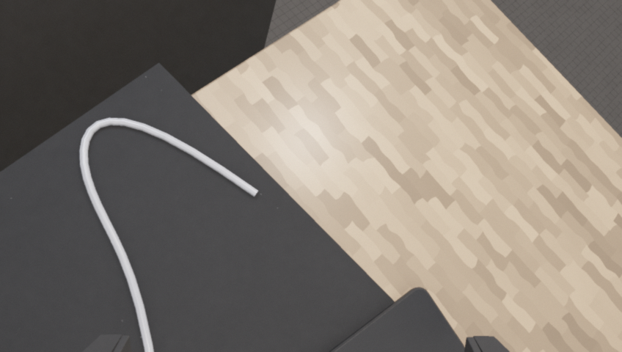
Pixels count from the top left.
1. Find the depth of the spot at pixel column 88, row 208. [m] Format: JSON
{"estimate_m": 0.389}
2. Find the depth of the spot at pixel column 184, row 185. [m] Format: JSON
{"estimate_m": 0.413}
3. Find the depth of the spot at pixel column 149, row 201. [m] Format: JSON
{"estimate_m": 0.402}
4. Find the depth of the spot at pixel column 237, row 246. [m] Format: JSON
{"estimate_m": 0.407}
5. Find the depth of the spot at pixel column 469, row 111. [m] Format: JSON
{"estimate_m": 0.508}
6. Find the depth of the spot at pixel column 490, row 262. [m] Format: JSON
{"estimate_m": 0.458}
7. How far is the spot at pixel column 458, row 340 from me, looking through this camera? [m] Format: JSON
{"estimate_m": 0.418}
